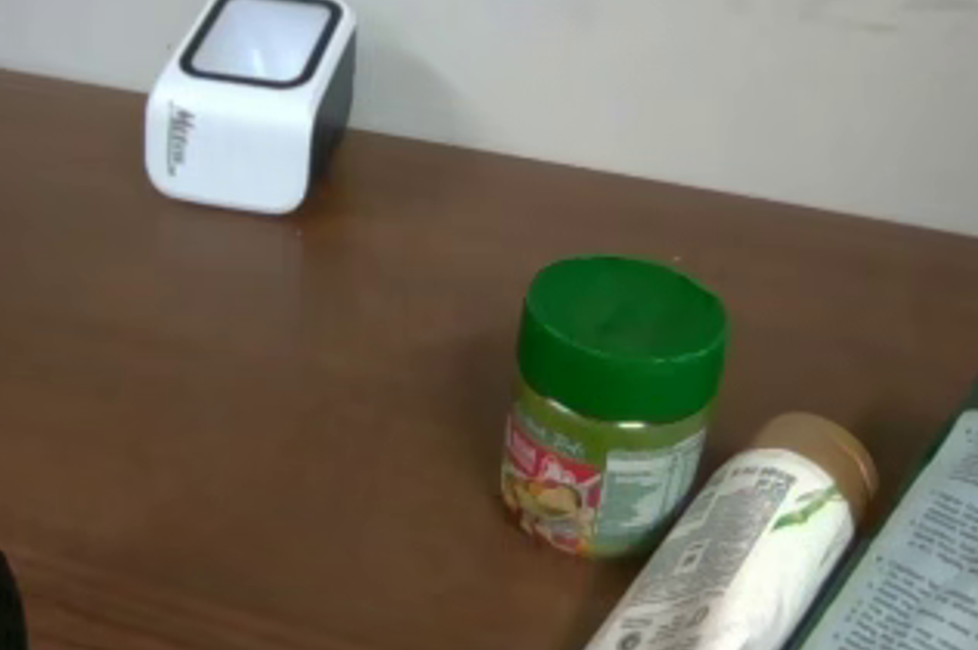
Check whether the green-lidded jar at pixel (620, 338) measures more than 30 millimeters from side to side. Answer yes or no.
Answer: Yes.
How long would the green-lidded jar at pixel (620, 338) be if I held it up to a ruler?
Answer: ~100 millimeters.
